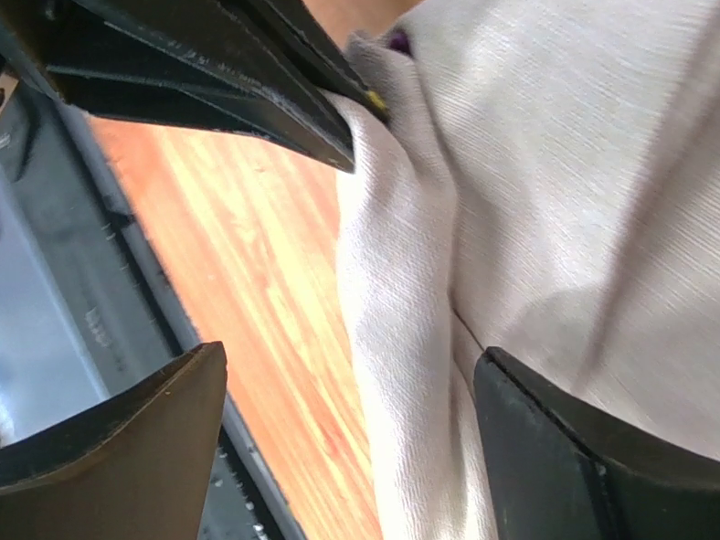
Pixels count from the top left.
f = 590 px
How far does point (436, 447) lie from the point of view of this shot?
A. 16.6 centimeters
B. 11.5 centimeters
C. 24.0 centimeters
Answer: A
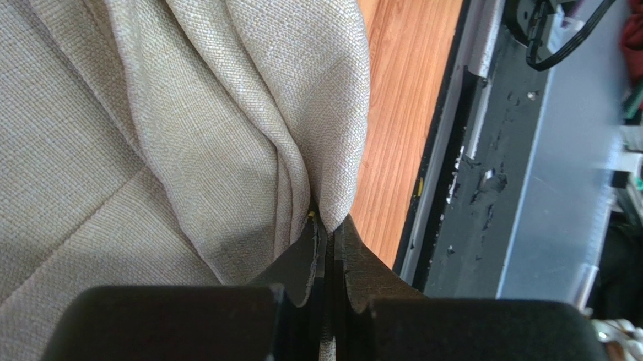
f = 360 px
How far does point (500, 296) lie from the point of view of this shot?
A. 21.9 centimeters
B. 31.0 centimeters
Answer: B
